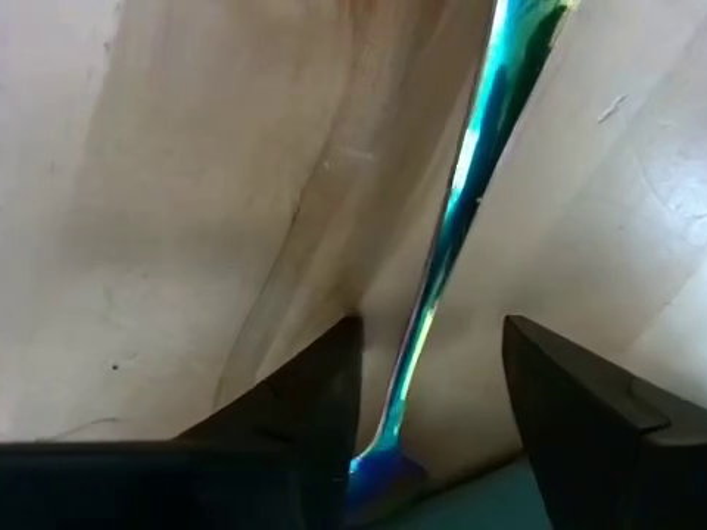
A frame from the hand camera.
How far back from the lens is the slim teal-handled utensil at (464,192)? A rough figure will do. about 9 cm
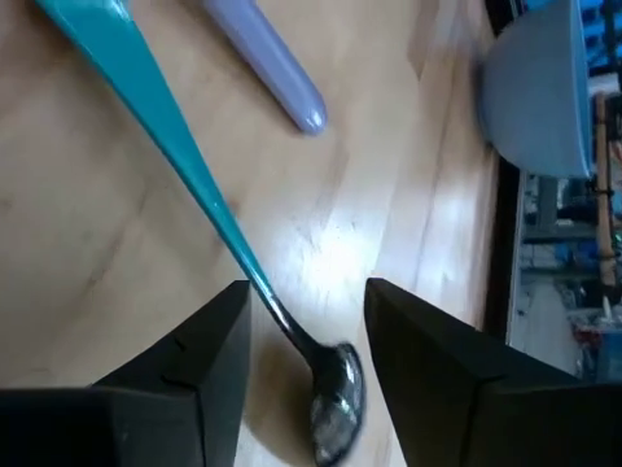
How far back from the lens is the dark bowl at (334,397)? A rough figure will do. about 15 cm
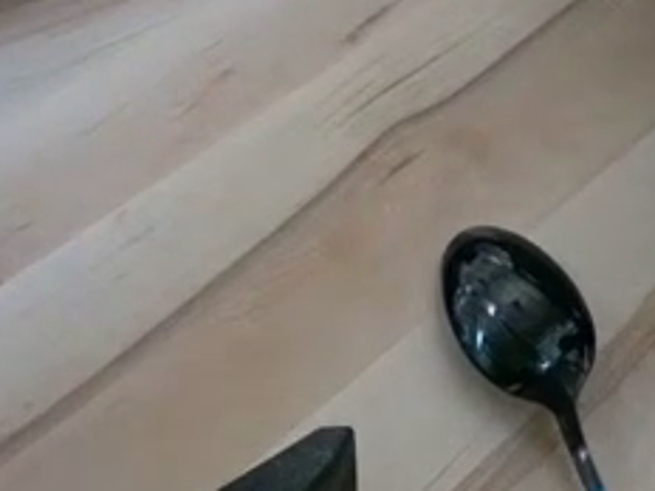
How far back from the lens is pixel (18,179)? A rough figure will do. about 30 cm
